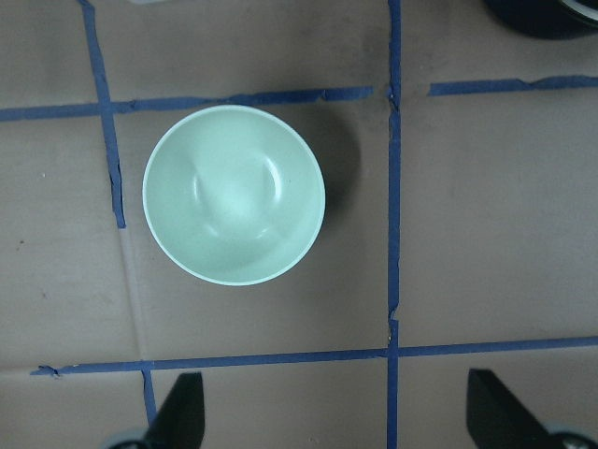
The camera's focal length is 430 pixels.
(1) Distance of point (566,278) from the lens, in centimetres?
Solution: Estimated at 39.4 centimetres.
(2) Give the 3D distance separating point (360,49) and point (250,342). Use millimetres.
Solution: 277 millimetres
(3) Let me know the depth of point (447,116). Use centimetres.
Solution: Depth: 35.6 centimetres.
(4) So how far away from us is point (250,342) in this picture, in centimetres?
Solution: Around 40.9 centimetres.
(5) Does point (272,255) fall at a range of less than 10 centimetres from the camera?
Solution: No.
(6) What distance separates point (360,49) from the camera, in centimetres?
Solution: 34.3 centimetres from the camera.
